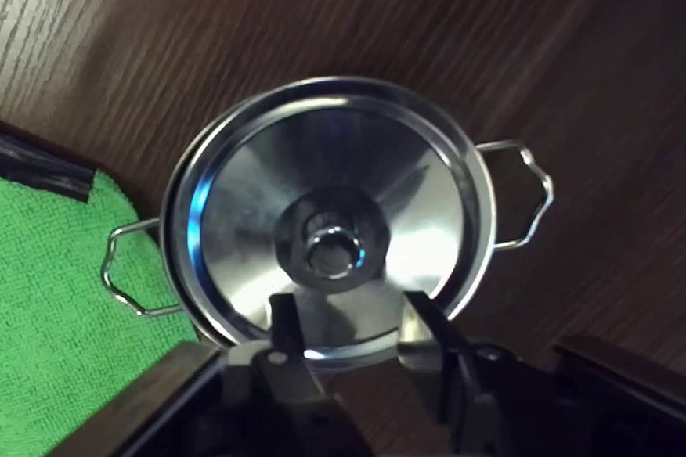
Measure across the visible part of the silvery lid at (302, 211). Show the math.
True size ≈ 10.1 cm
Endpoints: (183, 155), (474, 293)
Apparent size = √((474 − 183)² + (293 − 155)²) = 322 px
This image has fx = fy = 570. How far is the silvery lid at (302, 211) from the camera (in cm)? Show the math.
Depth = focal length × true size ÷ apparent size = 570 × 10.1 ÷ 322 = 17.9 cm
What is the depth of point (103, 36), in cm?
18.5
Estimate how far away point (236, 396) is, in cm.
12.0
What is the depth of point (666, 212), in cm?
20.1
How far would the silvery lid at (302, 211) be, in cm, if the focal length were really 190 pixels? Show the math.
Depth = focal length × true size ÷ apparent size = 190 × 10.1 ÷ 322 = 6.0 cm
